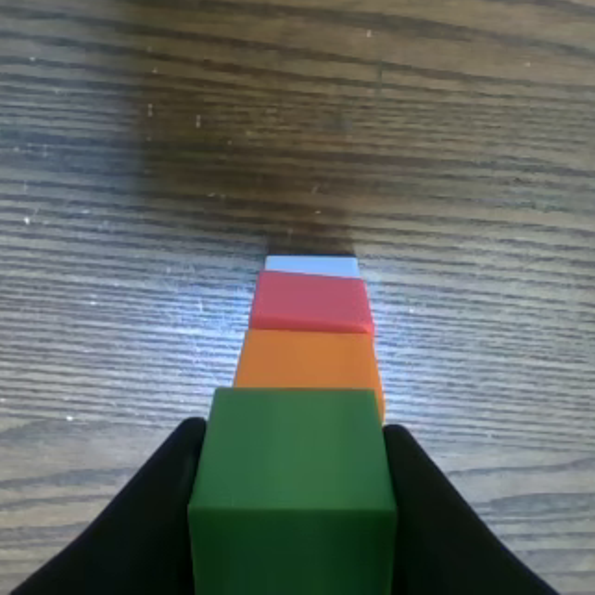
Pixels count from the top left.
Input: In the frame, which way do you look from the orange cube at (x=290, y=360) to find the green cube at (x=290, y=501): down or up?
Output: Down.
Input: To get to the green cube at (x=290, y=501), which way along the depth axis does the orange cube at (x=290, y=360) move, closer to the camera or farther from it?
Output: Closer.
